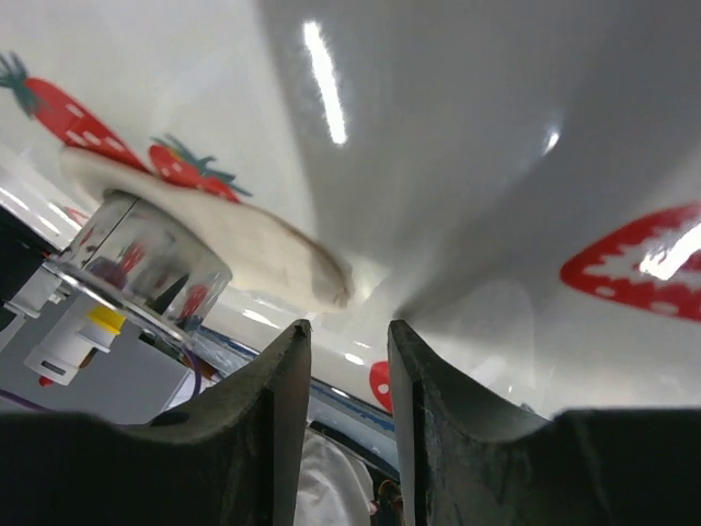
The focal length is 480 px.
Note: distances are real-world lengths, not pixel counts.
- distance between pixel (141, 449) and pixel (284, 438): 5.6 cm
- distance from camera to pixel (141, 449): 3.9 cm
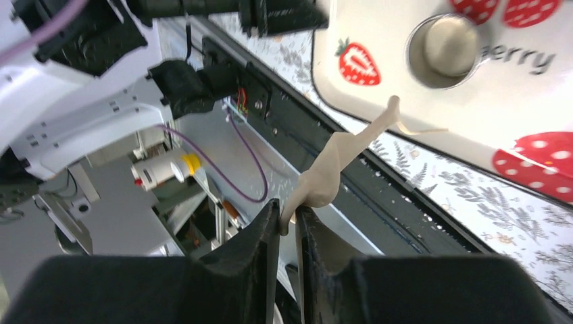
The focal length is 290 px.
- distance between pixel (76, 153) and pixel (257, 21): 31.3 cm
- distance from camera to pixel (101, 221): 217.3 cm
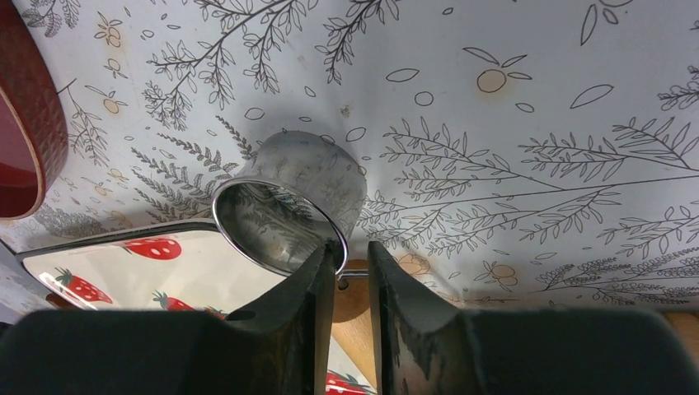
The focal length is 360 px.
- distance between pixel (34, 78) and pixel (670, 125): 25.3 cm
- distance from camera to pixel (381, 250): 12.8 cm
